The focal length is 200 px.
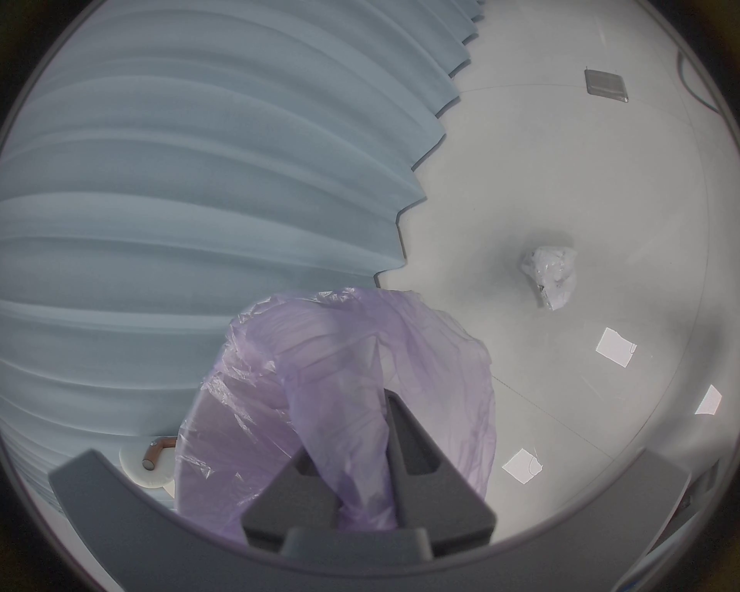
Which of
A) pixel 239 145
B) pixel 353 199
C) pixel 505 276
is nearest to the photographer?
pixel 239 145

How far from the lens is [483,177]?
1.404 feet

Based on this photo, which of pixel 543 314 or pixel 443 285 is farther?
pixel 443 285

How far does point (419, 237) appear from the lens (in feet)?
1.926

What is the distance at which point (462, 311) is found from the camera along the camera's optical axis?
46.6 cm

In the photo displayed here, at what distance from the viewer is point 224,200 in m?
0.265

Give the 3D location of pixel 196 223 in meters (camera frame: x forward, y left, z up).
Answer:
(0.281, 0.316, 0.132)

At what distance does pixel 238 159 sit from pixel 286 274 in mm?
266

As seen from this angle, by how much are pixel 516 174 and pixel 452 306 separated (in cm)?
36.4

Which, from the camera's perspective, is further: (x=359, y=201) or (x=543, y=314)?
(x=359, y=201)

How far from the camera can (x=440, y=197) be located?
533 millimetres

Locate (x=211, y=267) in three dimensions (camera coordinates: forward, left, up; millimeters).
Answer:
(337, 321, 58)

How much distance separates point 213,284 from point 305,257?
0.217m

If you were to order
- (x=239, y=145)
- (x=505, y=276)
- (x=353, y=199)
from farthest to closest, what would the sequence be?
1. (x=353, y=199)
2. (x=505, y=276)
3. (x=239, y=145)

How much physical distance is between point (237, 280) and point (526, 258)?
597 millimetres

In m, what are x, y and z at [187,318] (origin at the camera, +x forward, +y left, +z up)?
(0.291, 0.339, -0.042)

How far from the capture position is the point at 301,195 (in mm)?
389

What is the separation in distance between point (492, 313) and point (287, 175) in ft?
1.786

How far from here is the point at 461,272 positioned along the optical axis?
1.572 feet

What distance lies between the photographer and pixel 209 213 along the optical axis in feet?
0.874

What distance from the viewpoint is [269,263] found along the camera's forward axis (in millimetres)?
426

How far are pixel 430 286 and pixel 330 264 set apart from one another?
282mm
